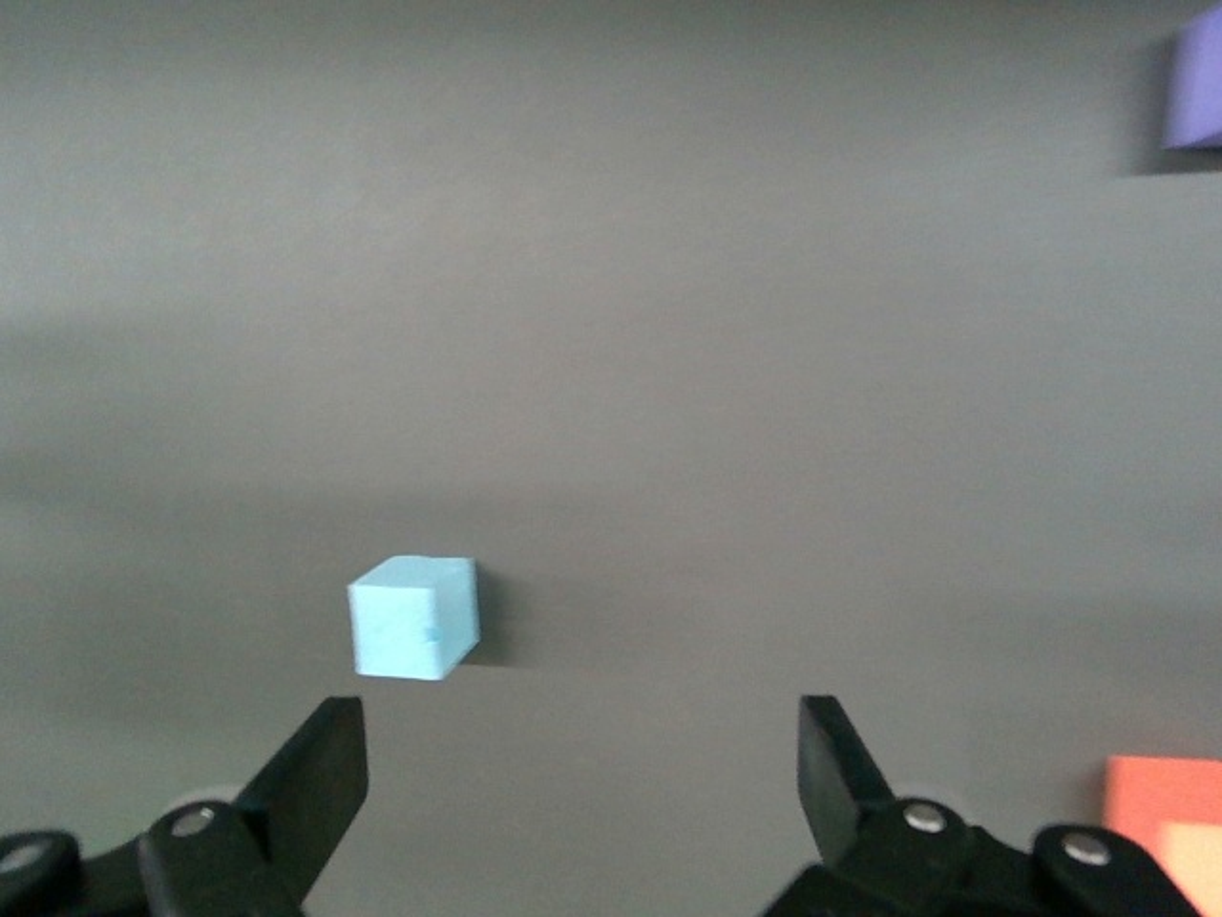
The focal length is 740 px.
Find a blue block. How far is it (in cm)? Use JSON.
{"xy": [413, 602], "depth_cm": 45.1}
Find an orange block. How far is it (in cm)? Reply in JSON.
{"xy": [1165, 801], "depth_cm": 41.3}
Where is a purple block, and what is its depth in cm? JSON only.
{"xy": [1194, 113], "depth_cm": 36.7}
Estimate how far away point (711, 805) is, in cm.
50.7
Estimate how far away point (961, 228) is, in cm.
40.5
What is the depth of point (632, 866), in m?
0.528
